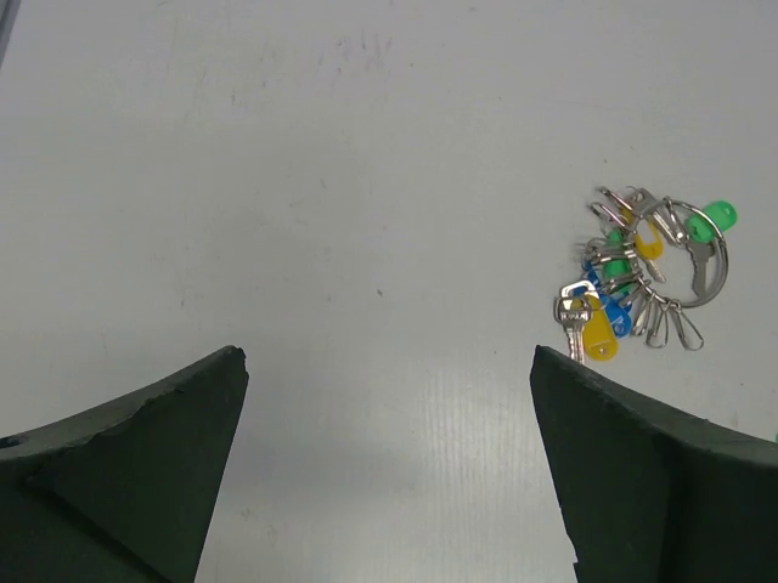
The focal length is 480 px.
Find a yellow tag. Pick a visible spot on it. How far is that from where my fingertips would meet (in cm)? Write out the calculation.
Where the fingertips would meet: at (389, 354), depth ~ 14.9 cm
Yellow tag: at (601, 345), depth ~ 33.4 cm
Ahead = object depth - fingertip depth = 33.4 - 14.9 = 18.5 cm
Right of the fingertips ~ 14.9 cm
Down from the fingertips ~ 1.7 cm
Total distance = sqrt(ahead**2 + right**2 + down**2) = sqrt(18.5**2 + 14.9**2 + 1.7**2) = 23.8 cm
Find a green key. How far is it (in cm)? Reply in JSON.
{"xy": [722, 213], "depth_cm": 37.0}
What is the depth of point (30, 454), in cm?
6.4
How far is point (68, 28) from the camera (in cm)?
35.7
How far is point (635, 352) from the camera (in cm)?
33.9
